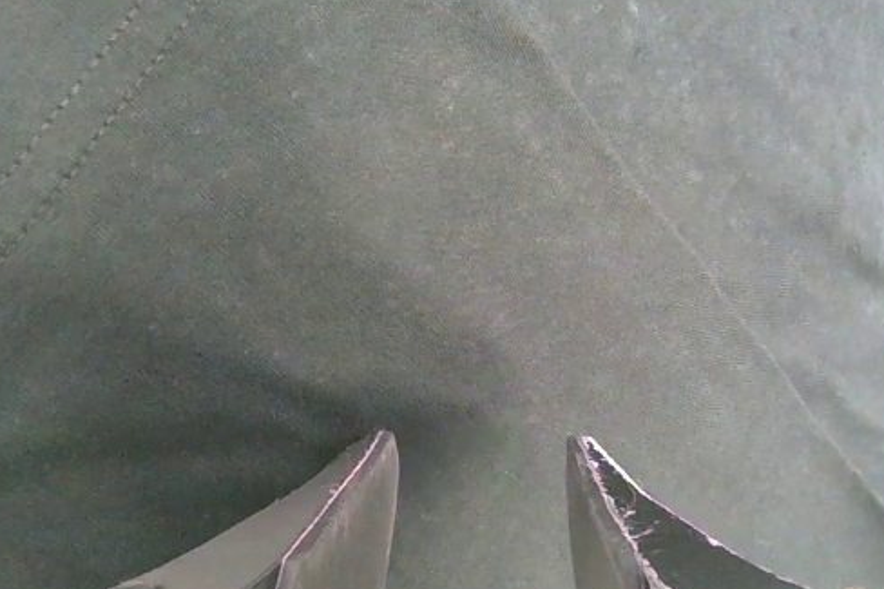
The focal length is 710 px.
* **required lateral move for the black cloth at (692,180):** right
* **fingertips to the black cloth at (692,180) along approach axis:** 0.070 m
